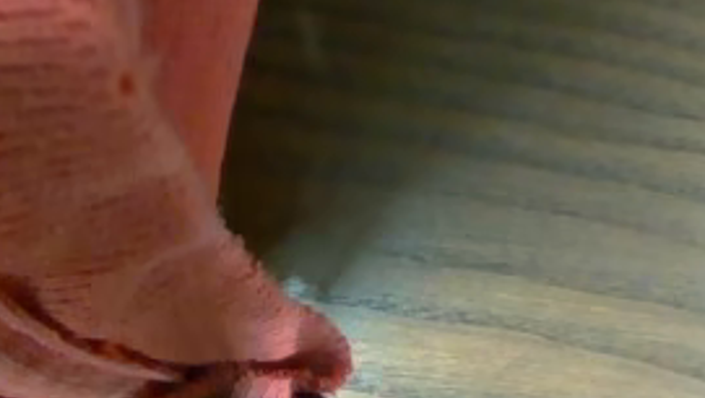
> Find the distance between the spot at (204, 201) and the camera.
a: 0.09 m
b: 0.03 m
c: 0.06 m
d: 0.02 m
a
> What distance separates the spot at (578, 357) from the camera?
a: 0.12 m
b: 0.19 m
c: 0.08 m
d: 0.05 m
a
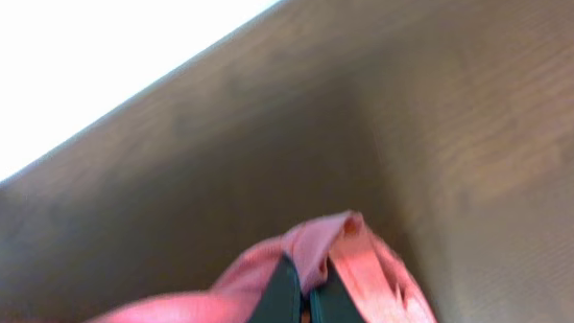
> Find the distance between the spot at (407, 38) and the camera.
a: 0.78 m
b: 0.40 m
b
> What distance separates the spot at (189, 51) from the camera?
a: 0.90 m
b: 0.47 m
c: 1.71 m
b
